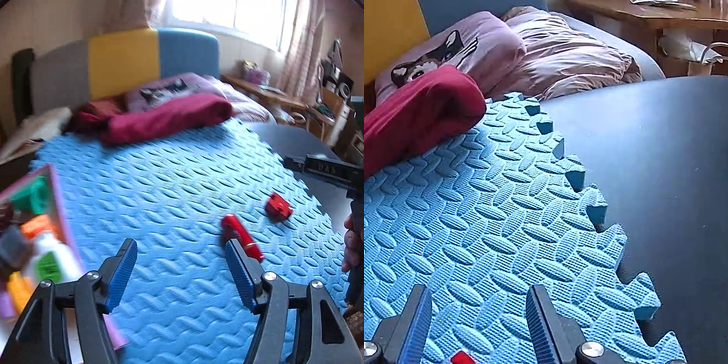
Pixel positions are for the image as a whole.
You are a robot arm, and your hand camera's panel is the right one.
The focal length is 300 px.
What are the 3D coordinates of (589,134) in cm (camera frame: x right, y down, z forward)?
(5.0, -5.3, 33.1)

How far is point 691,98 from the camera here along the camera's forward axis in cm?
39.8

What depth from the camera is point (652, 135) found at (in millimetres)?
322

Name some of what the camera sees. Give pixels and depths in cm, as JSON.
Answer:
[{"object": "blue foam mat", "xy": [398, 243], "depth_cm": 22.1}, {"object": "coloured headboard", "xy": [407, 6], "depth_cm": 68.7}, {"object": "wooden desk", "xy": [655, 13], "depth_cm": 75.8}, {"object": "rolled maroon cloth", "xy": [374, 146], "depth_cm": 27.2}, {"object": "black padded table", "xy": [727, 214], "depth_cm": 22.9}]

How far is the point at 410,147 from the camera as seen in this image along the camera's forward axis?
0.294 metres

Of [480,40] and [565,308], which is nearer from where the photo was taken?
[565,308]

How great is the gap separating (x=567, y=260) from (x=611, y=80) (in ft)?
1.190

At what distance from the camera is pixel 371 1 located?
0.643 m

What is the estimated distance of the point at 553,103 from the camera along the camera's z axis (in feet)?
1.333

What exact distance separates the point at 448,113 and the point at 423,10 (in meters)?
0.642

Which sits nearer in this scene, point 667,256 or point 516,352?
point 516,352

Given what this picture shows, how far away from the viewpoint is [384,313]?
172mm

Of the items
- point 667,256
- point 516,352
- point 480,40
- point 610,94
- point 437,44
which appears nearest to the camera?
point 516,352

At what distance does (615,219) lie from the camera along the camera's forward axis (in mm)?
234

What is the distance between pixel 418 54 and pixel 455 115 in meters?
0.506

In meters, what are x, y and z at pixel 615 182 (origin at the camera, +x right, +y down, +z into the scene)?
(0.064, 0.000, 0.267)

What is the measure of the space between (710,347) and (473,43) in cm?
61.2

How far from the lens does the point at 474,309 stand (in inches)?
6.98
